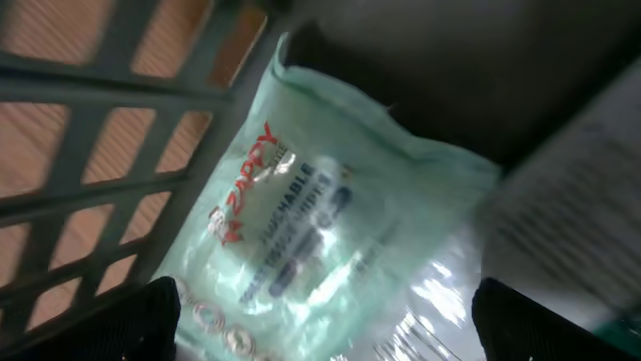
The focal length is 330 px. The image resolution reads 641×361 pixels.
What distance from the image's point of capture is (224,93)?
0.11 metres

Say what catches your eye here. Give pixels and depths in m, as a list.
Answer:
- pale green packet (321,191): 0.101 m

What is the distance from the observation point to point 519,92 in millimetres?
94

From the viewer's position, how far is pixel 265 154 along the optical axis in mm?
104

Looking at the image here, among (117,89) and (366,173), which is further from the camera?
(366,173)

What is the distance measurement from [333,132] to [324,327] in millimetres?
69

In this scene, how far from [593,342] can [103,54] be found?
0.360 feet

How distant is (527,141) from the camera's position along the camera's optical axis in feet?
0.31

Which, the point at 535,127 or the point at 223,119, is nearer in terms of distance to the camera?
the point at 535,127

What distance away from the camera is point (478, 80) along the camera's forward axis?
3.79 inches

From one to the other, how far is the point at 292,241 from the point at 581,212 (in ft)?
0.28

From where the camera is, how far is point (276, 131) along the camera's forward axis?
0.333 ft

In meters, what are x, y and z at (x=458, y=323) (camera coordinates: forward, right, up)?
(0.108, 0.045, -0.047)

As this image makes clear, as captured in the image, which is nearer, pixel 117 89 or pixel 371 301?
pixel 117 89

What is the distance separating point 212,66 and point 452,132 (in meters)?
0.07

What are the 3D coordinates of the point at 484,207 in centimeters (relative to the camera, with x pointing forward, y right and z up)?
(9.6, 4.8, -0.8)

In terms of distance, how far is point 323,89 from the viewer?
0.10m

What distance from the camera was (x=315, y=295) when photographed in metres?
0.11
